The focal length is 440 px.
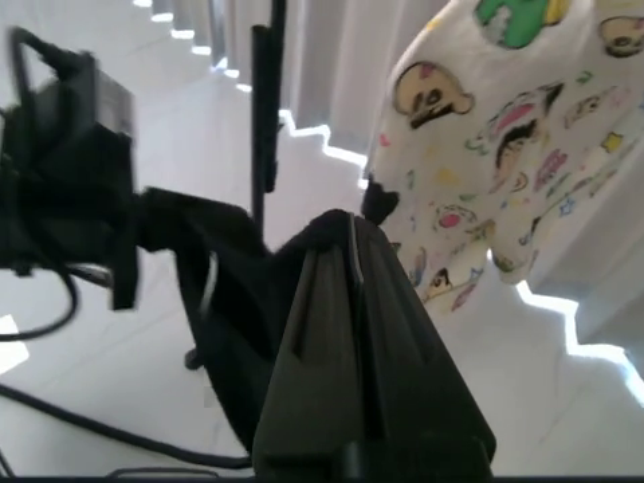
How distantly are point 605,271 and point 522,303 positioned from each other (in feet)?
0.714

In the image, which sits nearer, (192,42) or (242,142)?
(242,142)

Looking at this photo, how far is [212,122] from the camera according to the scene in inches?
62.39

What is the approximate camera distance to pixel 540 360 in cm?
111.1

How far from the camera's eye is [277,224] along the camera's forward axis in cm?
131.9

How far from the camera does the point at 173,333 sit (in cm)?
105.9

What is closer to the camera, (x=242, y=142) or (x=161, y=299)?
(x=161, y=299)

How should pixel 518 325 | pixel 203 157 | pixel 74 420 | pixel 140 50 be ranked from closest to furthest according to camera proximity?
1. pixel 74 420
2. pixel 518 325
3. pixel 203 157
4. pixel 140 50

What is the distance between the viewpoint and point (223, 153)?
1.490m

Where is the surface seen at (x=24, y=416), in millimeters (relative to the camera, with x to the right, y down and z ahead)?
(-636, 375, 899)

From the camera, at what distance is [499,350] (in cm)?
112.0

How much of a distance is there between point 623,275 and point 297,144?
41.23 inches

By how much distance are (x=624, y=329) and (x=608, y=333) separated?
0.037 metres

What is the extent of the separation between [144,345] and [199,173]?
61.2 centimetres

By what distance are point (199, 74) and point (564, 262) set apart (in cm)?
149.0

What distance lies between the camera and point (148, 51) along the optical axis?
1.843 meters

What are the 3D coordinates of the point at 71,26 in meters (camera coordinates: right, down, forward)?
(-1.145, -0.984, 1.930)

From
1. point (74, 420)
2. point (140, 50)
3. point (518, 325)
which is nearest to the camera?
point (74, 420)

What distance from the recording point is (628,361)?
1.114 m

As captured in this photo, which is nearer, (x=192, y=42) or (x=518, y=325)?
(x=518, y=325)

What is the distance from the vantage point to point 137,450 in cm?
88.2

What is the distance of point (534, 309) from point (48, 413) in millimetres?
1220

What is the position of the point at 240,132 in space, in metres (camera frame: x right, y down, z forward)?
(-0.298, -0.397, 1.573)
